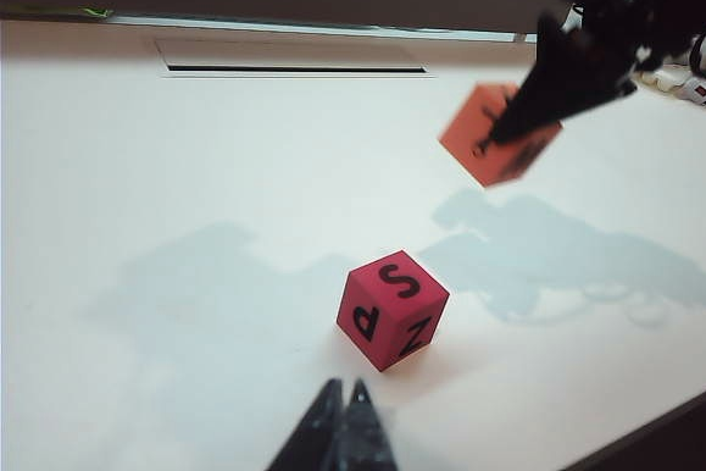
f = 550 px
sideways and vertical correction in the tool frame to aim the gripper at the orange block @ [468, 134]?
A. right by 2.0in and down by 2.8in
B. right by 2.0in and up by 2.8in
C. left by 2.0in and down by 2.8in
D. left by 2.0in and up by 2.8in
A.
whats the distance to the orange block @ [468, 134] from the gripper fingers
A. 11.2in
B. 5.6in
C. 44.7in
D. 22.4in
A.
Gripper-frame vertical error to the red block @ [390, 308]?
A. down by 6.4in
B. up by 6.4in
A.
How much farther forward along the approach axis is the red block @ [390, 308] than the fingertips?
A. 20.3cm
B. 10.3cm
A.
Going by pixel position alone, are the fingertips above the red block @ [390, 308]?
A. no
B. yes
A.
